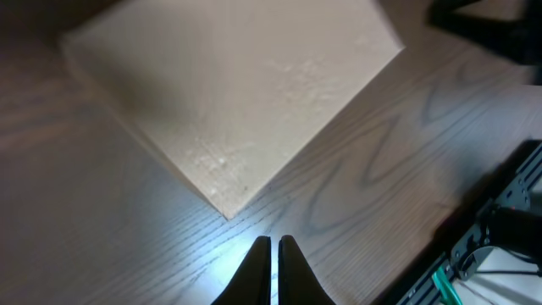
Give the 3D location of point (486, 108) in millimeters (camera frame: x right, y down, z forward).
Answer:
(355, -74, 452)

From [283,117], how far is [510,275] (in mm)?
551

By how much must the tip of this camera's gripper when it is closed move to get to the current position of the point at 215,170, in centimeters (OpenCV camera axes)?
(-3.5, -2.3, 7.8)

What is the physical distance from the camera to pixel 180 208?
0.269 metres

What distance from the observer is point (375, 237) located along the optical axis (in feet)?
1.220

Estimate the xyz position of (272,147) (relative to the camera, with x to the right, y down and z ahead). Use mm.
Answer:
(0, -4, 189)

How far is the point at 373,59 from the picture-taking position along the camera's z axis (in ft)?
0.725

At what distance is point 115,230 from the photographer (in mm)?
248

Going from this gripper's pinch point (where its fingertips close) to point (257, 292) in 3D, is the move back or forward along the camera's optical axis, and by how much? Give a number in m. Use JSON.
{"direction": "back", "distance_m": 0.036}

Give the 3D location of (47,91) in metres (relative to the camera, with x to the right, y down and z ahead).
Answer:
(-0.184, -0.051, 0.222)

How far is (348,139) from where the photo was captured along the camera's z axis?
1.128 ft

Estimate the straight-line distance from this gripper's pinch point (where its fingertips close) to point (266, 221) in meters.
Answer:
0.215

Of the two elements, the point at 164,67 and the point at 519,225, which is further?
the point at 519,225

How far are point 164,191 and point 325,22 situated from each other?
20.4 cm

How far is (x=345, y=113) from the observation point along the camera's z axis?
340mm

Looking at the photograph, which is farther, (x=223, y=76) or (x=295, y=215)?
(x=295, y=215)

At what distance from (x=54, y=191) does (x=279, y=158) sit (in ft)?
0.634

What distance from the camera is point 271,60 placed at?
0.187 m

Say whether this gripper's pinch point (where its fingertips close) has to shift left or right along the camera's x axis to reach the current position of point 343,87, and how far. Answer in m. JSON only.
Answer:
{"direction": "right", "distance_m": 0.055}

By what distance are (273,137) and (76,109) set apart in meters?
0.173

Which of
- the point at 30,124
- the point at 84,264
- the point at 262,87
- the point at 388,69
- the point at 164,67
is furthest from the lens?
the point at 388,69

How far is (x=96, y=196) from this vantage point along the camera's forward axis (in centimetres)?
24.0

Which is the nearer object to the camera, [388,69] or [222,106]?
[222,106]

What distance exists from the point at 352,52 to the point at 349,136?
14.8cm

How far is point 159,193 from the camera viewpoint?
0.855ft

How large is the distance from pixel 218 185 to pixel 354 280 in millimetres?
277

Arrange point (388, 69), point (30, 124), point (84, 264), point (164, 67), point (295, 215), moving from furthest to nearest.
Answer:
point (388, 69), point (295, 215), point (84, 264), point (30, 124), point (164, 67)
